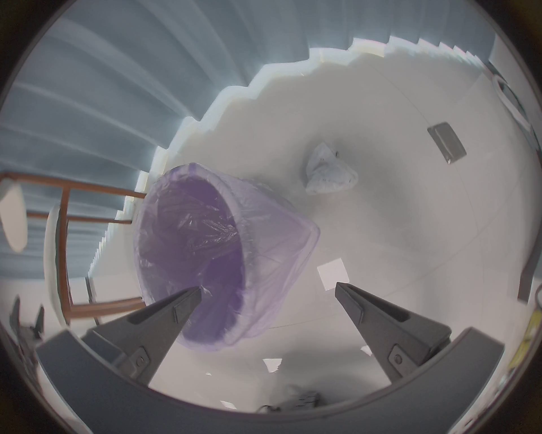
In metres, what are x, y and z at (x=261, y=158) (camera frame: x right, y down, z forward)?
(-0.027, -0.166, 0.396)

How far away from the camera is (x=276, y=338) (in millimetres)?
334

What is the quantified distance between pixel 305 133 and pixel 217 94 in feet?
1.313

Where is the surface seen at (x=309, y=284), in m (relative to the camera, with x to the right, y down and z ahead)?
(0.092, 0.161, 0.324)

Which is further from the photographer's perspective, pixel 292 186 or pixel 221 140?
pixel 221 140

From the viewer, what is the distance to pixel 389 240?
0.892 ft

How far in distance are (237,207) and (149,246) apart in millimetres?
190

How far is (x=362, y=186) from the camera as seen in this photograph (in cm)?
30.2

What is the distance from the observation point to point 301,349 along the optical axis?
309mm

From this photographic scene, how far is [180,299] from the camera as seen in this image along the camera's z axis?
0.067 meters

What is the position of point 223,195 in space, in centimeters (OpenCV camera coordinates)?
(-4.3, -2.0, 12.9)

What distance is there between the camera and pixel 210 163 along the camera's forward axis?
46.0 centimetres

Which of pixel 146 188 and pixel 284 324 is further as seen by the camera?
pixel 146 188

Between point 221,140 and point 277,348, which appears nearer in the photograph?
point 277,348

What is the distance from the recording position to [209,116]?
49.7 centimetres

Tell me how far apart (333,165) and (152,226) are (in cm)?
34.8

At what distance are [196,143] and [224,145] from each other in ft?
0.499

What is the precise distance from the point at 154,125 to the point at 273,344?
84.4cm

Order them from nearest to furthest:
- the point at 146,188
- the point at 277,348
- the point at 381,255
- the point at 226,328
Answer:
1. the point at 226,328
2. the point at 381,255
3. the point at 277,348
4. the point at 146,188

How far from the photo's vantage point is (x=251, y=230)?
0.125 meters

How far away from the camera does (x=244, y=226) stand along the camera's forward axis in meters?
0.121

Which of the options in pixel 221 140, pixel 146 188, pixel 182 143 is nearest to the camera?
pixel 221 140

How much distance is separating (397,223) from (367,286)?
0.158 meters
